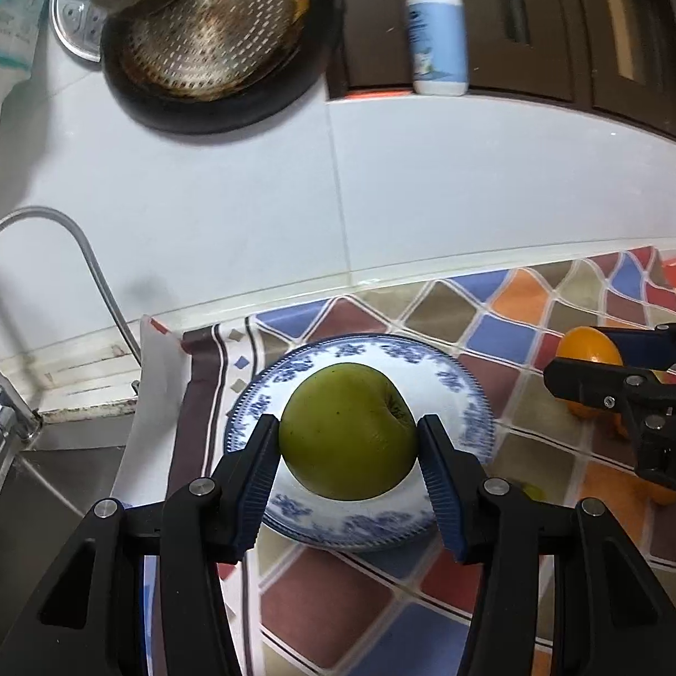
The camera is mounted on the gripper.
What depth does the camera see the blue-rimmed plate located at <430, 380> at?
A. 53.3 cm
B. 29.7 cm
B. 29.7 cm
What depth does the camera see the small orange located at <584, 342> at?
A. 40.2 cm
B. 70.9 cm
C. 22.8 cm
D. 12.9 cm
D. 12.9 cm
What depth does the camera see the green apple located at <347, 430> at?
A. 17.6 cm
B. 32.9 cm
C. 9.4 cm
C. 9.4 cm
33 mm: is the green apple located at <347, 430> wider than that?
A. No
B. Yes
B. Yes
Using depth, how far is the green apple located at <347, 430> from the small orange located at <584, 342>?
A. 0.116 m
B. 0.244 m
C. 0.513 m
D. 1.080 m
A. 0.116 m
